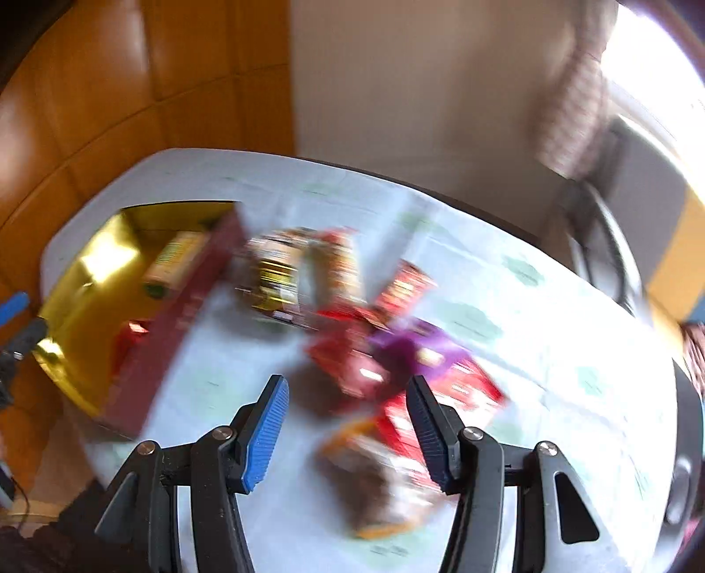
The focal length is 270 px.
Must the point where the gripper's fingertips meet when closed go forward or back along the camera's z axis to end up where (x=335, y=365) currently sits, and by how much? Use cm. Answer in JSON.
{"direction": "forward", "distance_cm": 6.2}

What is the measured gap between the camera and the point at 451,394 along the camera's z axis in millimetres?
183

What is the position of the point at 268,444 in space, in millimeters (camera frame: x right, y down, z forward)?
(-27, 47, 83)

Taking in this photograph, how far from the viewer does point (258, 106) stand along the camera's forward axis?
963 millimetres

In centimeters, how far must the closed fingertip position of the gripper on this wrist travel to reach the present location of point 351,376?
5.8

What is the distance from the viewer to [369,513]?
0.151 meters

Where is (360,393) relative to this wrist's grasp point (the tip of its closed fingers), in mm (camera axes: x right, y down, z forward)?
(9, 23, 52)

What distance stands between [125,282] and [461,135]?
1248 millimetres

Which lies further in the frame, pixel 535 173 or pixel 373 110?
pixel 373 110

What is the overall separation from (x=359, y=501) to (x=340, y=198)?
1.174 ft

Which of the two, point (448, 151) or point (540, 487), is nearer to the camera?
point (540, 487)

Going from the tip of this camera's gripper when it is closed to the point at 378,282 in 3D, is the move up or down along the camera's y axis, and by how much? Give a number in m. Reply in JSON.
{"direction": "up", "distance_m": 0.062}

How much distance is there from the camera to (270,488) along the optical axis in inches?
6.28

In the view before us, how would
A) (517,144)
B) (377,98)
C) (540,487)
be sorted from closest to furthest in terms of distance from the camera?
(540,487), (517,144), (377,98)

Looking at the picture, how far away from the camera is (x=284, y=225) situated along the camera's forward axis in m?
0.326

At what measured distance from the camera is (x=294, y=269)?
0.247 m

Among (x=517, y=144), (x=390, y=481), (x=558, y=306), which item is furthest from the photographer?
(x=517, y=144)

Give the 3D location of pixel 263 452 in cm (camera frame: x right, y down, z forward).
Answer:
(-2.7, 4.8, 7.8)

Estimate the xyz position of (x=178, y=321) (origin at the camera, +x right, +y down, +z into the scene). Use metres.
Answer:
(-0.151, 0.013, 0.210)

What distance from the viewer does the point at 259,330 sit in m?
0.238

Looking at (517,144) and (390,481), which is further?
(517,144)

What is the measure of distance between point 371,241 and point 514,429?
0.821 feet

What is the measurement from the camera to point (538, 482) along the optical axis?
0.160 ft

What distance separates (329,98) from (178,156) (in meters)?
0.897

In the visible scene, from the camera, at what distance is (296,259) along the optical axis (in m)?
0.257

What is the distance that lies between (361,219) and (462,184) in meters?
1.039

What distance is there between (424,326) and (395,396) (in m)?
0.061
